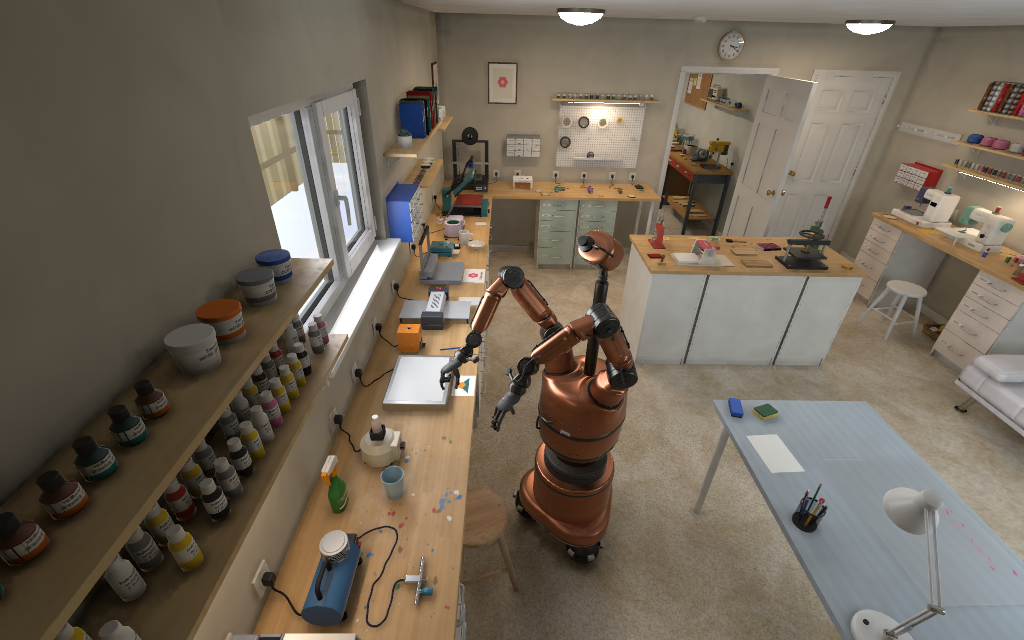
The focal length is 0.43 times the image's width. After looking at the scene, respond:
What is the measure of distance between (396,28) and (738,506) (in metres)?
3.52

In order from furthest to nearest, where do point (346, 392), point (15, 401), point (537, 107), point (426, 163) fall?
point (537, 107)
point (426, 163)
point (346, 392)
point (15, 401)

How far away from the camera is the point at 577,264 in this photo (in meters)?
5.25

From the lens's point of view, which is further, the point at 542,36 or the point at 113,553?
the point at 542,36

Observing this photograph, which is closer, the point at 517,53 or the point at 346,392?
the point at 346,392

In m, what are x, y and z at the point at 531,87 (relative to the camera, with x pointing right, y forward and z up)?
(0.200, 4.723, 2.389)

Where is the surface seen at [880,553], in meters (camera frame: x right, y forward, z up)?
(1.305, 1.628, -0.827)

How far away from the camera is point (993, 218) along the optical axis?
3627 mm

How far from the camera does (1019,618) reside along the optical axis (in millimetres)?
1454

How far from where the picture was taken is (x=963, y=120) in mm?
4233

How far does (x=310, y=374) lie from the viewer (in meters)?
1.29

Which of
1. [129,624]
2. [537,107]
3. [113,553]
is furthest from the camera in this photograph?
[537,107]

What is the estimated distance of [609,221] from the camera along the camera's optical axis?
16.185 feet

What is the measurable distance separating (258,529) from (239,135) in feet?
3.51

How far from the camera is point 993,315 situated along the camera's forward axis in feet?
11.32

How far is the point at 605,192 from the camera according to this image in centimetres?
493.7

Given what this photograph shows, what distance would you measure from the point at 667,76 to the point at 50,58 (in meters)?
5.05

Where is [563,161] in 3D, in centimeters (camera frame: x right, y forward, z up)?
(57.1, 509.6, 175.7)

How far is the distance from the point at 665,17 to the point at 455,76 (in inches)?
80.33

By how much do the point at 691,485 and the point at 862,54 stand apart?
475.2 cm

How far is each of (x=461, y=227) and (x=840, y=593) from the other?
3222 mm

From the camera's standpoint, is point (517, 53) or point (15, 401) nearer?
point (15, 401)

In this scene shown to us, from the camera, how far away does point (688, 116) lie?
24.017 feet
